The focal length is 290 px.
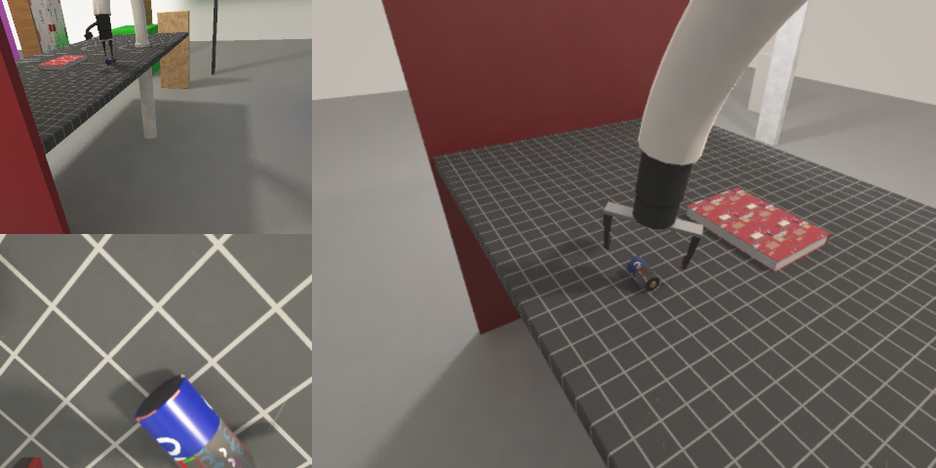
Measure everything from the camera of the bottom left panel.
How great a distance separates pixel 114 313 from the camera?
0.12 metres

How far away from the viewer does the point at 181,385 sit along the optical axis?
0.11 metres

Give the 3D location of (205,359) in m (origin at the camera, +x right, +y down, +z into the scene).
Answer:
(0.021, 0.004, 0.120)

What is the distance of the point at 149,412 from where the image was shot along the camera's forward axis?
10.6cm

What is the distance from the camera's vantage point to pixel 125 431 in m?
0.14

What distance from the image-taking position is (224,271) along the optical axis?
0.355 ft

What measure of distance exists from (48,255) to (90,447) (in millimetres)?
92

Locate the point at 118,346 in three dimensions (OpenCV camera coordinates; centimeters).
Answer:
(-1.6, -0.2, 12.5)

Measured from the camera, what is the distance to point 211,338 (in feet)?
0.38

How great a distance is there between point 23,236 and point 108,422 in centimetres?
8.8

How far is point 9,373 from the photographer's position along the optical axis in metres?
0.14

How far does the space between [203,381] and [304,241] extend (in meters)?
0.06

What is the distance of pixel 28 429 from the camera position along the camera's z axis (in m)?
0.15

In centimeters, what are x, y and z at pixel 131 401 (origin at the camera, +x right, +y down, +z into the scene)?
(-1.1, 2.4, 13.2)

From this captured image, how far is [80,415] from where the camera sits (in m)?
0.14
